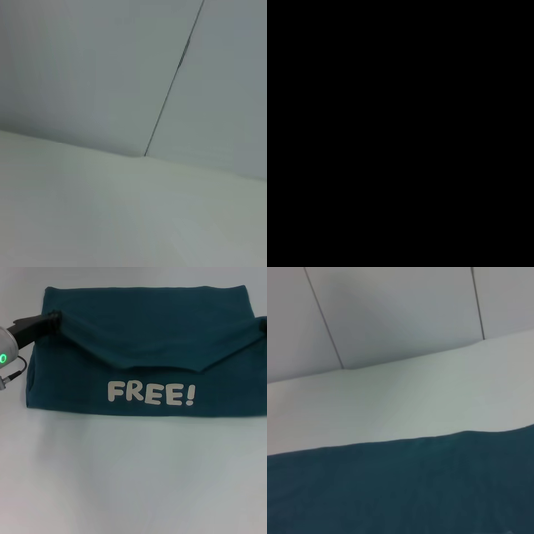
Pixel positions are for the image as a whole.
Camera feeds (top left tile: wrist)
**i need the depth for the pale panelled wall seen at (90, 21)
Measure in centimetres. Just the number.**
83.7

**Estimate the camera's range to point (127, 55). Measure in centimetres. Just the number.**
87.8

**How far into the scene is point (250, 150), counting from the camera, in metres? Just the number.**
1.034

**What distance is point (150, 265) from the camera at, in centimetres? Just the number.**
60.0

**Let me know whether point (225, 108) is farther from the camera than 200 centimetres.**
No

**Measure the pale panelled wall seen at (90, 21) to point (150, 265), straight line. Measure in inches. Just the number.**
15.1

